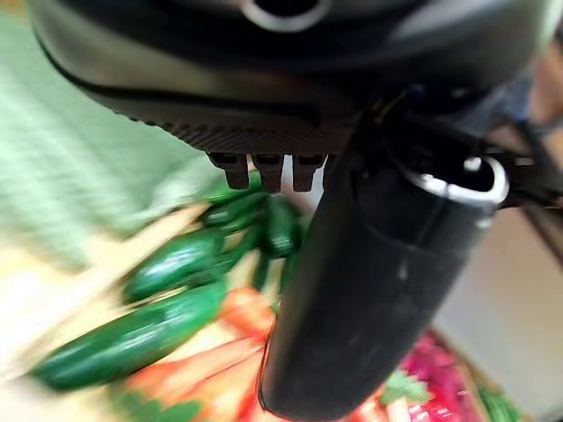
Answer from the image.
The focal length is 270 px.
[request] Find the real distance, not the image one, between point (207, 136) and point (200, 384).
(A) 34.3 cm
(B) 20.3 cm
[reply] (B)
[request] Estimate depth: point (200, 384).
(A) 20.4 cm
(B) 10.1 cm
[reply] (A)
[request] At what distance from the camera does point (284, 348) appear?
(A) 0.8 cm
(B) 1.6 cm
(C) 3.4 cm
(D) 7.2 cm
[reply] (D)
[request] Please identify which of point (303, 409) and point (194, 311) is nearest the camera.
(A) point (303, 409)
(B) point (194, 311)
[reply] (A)
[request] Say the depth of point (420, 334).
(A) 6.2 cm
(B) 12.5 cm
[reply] (A)
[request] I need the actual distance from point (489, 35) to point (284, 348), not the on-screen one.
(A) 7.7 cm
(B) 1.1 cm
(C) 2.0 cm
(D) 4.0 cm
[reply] (A)
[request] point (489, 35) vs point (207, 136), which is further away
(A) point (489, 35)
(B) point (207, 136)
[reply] (B)
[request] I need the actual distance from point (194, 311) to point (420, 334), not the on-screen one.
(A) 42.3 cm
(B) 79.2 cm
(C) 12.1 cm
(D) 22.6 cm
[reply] (D)
